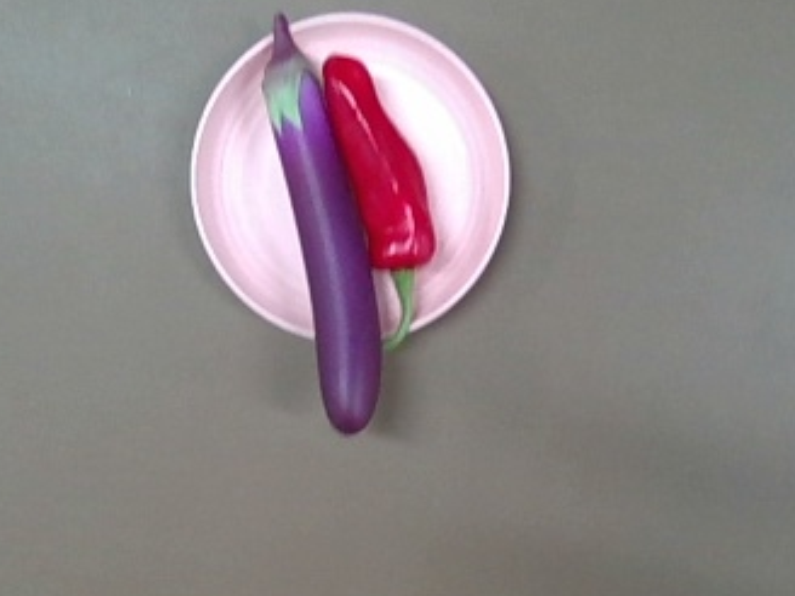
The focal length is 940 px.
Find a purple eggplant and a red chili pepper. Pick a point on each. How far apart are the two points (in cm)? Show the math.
Purple eggplant: pixel (347, 335), depth ~ 55.7 cm
Red chili pepper: pixel (379, 161), depth ~ 55.9 cm
Difference across the image ~ 10.6 cm
Depth difference = 55.9 - 55.7 = 0.2 cm
Total distance = sqrt(difference across the image**2 + depth difference**2) = sqrt(10.6**2 + 0.2**2) = 10.6 cm
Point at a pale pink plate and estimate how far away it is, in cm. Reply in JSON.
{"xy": [439, 105], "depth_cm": 58.7}
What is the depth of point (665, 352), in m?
0.622
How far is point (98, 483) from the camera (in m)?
0.648
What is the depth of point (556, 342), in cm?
62.3
